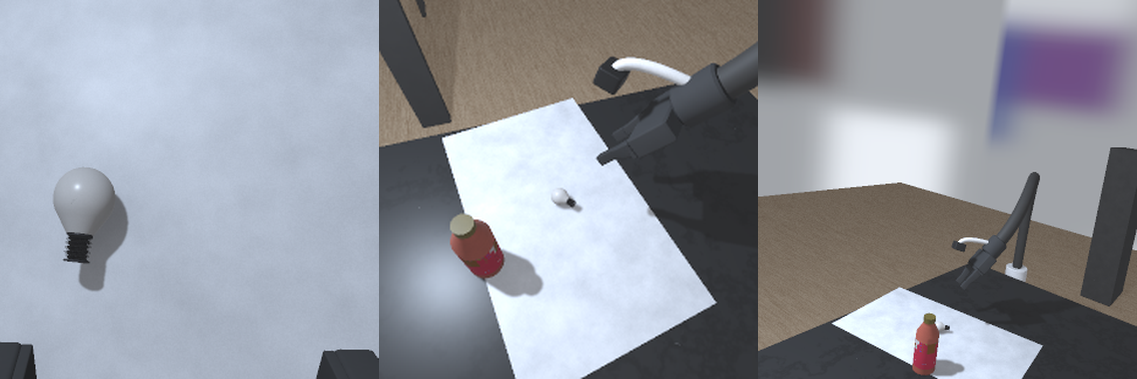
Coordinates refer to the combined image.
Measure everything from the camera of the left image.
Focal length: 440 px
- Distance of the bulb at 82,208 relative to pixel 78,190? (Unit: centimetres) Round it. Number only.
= 1
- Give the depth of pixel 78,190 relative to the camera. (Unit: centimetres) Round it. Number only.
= 20
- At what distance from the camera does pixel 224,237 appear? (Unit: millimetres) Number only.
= 226
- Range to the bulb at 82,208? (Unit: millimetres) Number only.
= 205
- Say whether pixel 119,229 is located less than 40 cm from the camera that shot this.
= yes
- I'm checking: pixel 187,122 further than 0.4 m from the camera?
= no
